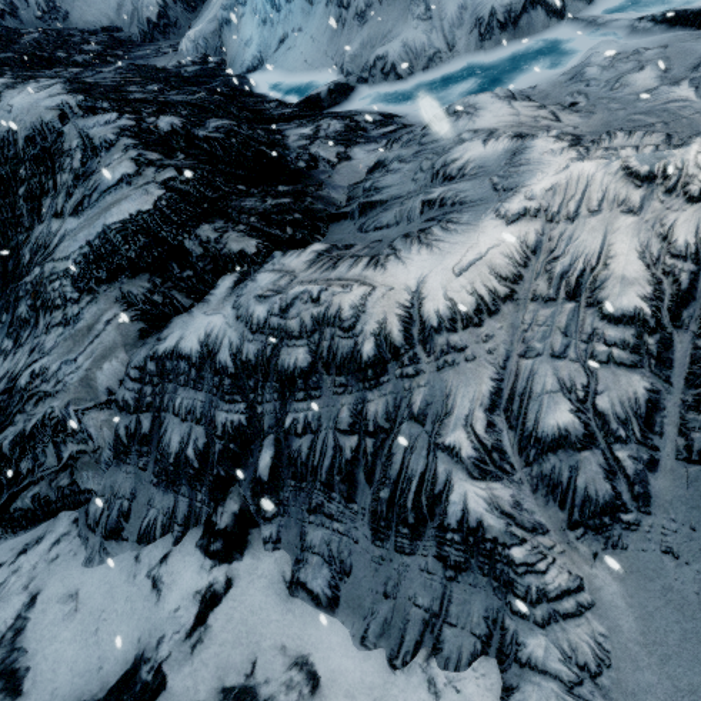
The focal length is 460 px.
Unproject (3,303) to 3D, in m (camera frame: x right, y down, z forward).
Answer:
(-4.57, -0.65, 6.15)

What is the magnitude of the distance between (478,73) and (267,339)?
22.7 feet

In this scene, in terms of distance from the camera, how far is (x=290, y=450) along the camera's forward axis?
382 centimetres

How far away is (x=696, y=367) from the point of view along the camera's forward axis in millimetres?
2750

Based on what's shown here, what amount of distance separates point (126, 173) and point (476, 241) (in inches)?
168

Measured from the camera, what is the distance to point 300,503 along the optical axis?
3.78 metres

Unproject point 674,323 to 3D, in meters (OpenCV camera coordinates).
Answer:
(2.08, -0.18, 2.85)

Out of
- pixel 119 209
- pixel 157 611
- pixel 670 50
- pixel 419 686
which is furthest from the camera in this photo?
pixel 670 50

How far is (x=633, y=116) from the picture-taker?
450cm

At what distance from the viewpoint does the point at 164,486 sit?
4.36 metres

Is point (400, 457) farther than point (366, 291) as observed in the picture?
No

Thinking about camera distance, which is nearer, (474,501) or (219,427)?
(474,501)

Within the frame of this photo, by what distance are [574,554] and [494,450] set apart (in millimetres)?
756

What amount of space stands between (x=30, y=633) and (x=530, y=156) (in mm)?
6074

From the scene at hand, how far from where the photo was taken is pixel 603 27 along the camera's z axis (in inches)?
267

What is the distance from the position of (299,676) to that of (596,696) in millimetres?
1897

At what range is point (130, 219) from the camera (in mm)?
5113

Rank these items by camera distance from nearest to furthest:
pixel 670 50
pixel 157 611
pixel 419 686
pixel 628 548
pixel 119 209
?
pixel 628 548
pixel 419 686
pixel 157 611
pixel 119 209
pixel 670 50

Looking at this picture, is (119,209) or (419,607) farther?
(119,209)

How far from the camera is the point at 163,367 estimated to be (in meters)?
4.38

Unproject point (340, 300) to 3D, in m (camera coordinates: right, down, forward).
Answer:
(-0.07, -0.41, 3.62)

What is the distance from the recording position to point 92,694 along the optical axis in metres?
3.74

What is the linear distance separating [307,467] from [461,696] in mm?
1744
